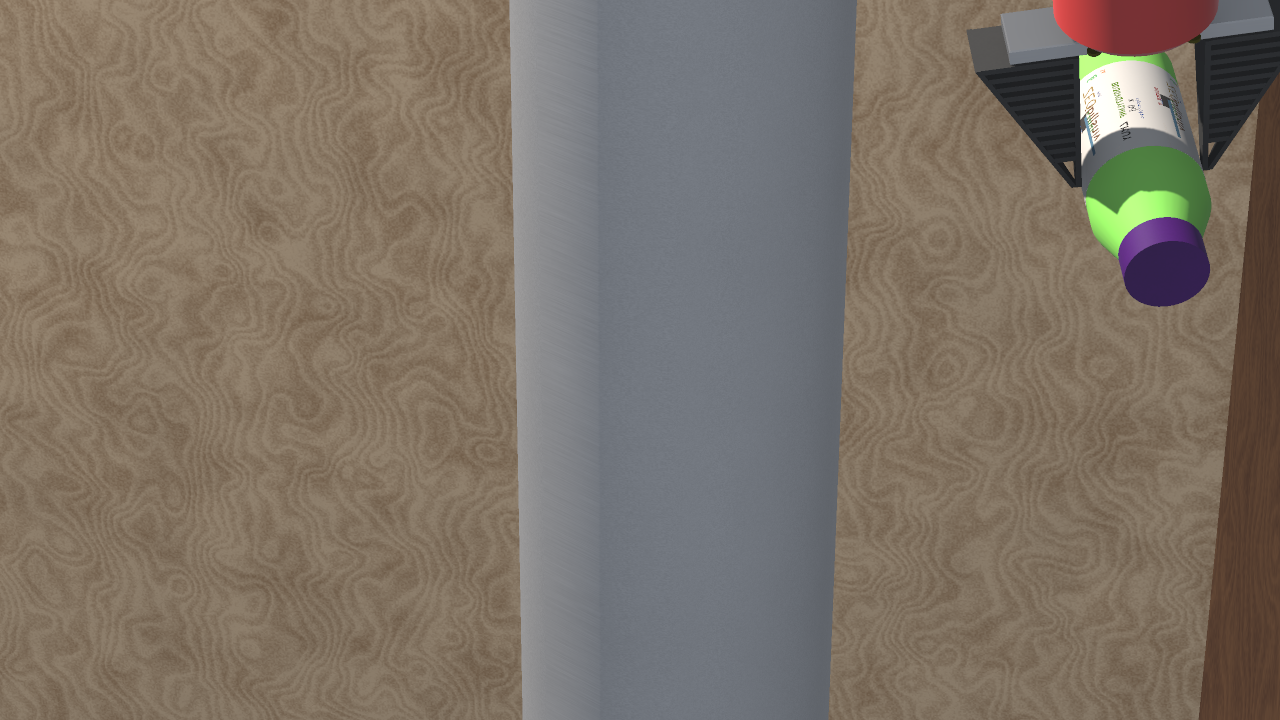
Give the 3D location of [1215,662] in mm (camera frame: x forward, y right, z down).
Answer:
(2889, 535, 281)

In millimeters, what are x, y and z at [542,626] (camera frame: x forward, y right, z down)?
(714, -22, 61)

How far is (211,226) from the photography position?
52.43 inches

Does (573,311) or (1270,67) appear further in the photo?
(1270,67)

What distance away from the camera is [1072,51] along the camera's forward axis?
1069 millimetres

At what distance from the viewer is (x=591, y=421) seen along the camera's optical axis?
67.4 centimetres

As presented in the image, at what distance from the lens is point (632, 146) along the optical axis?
0.638 metres

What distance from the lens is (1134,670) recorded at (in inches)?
53.49

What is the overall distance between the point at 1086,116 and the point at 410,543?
417 mm

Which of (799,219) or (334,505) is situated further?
(334,505)

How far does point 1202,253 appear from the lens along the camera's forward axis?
1.075m

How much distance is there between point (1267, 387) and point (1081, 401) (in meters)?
2.060

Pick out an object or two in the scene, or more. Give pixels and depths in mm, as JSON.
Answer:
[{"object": "bottle", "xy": [1143, 176], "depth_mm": 1090}]

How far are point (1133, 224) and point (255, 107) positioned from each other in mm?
398

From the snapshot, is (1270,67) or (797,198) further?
(1270,67)

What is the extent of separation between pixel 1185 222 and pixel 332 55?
38.0cm

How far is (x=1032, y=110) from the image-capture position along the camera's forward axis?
42.99 inches

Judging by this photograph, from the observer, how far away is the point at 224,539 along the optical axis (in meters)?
1.419
